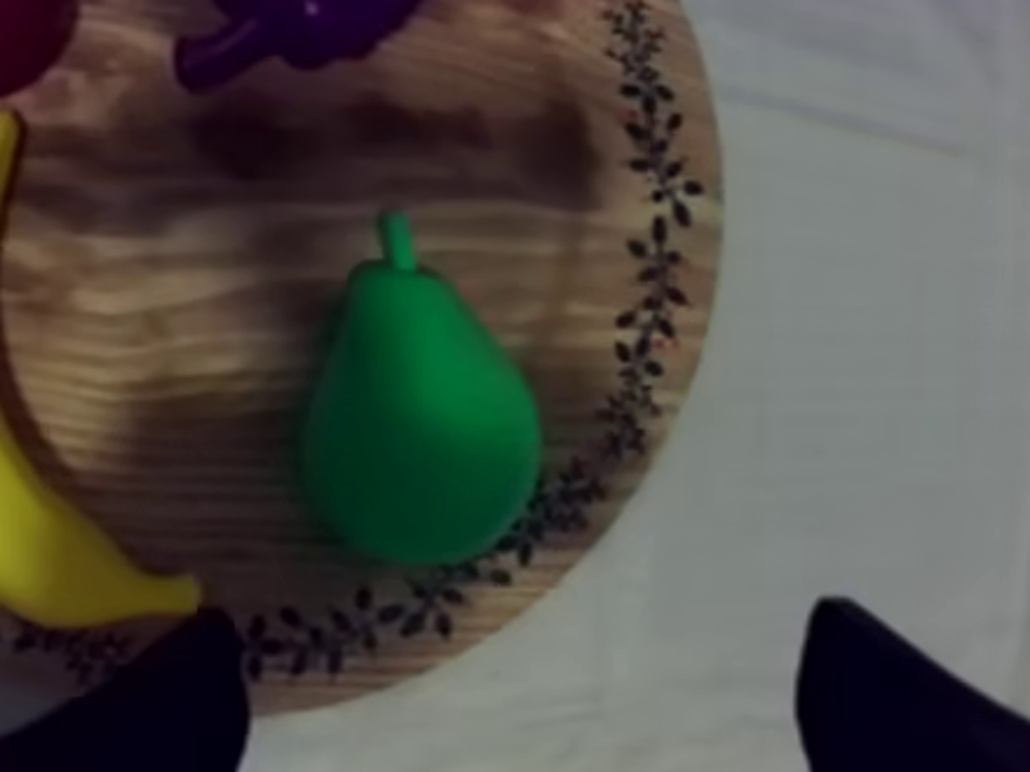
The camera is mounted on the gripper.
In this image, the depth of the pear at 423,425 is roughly 21.0 cm.
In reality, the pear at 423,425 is 5.6 cm wide.
